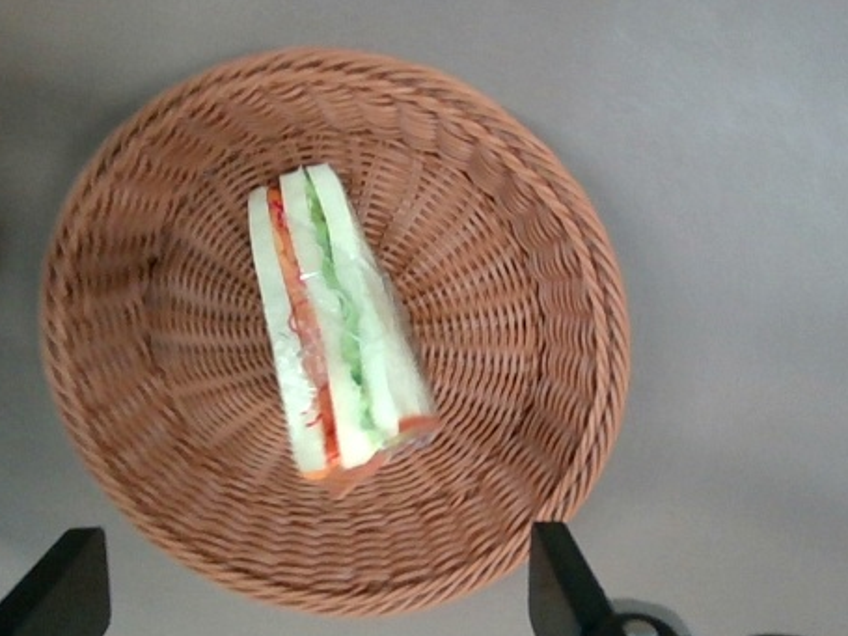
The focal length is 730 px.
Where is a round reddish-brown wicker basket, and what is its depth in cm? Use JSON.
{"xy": [526, 209], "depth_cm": 34.9}
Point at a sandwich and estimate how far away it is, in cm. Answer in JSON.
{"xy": [336, 332], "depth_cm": 30.6}
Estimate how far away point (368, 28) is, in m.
0.365
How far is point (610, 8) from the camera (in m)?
0.354
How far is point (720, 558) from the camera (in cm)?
42.3
